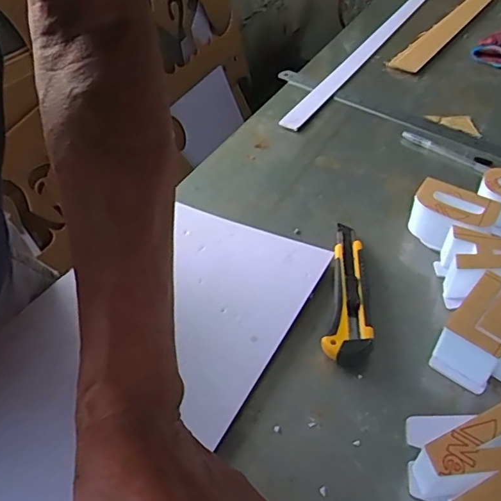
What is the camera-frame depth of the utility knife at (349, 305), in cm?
46.7
